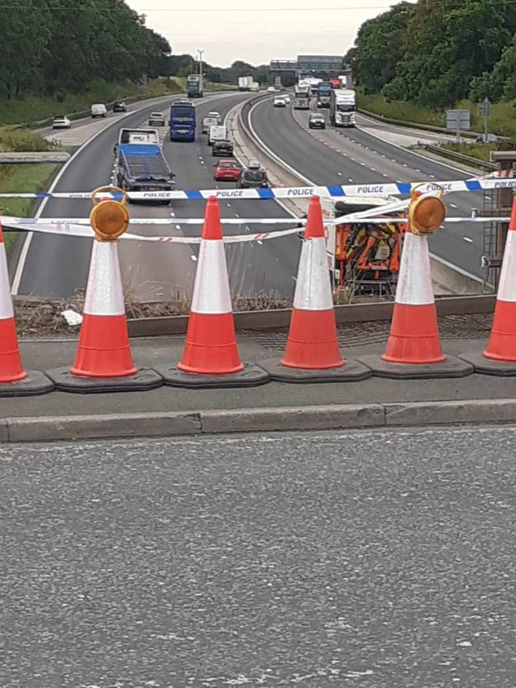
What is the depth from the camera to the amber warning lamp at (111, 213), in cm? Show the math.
Edges: (109, 185), (109, 242)
Real size across the view ≈ 35.1 cm
Size in pixels = 242 - 185 = 57 px
Focal length ≈ 1250 px
Depth = focal length · real size / size in pixels = 1250 · 35.1 / 57 = 769.7 cm
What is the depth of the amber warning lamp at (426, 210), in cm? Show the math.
Edges: (426, 194), (426, 235)
Real size across the view ≈ 26.9 cm
Size in pixels = 235 - 194 = 41 px
Depth = focal length · real size / size in pixels = 1250 · 26.9 / 41 = 820.1 cm
